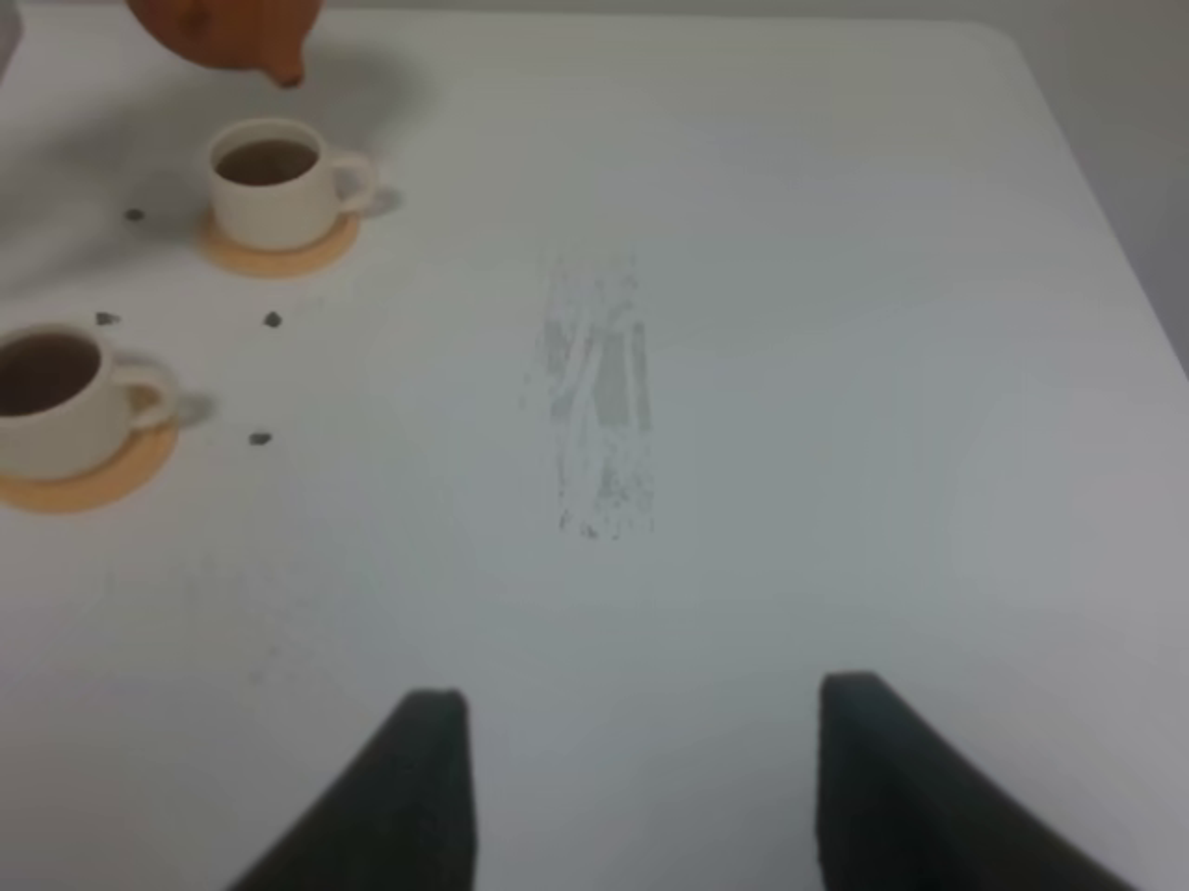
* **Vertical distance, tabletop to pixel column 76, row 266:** 0 millimeters.
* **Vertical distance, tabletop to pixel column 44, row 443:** 31 millimeters.
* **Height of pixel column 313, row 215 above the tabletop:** 21 millimeters.
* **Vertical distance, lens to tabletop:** 349 millimeters.
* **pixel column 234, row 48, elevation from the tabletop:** 121 millimeters.
